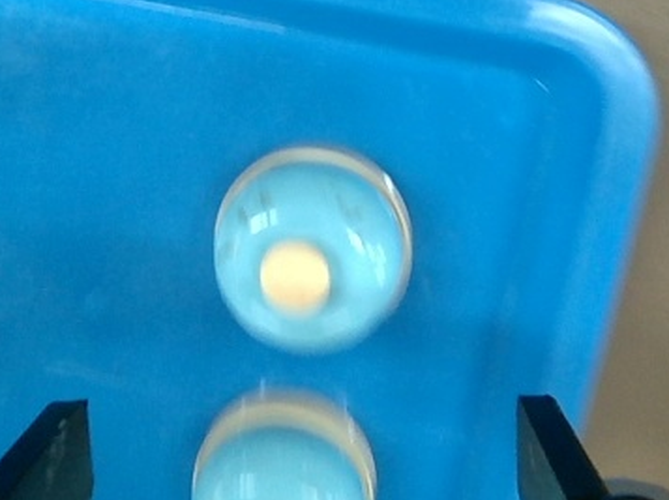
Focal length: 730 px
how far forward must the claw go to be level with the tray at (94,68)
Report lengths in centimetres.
9.1 cm from the fingertips.
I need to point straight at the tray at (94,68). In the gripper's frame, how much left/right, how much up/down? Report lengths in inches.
To center the tray at (94,68) on the tool axis, the gripper moves 2.9 in to the left and 3.0 in up.
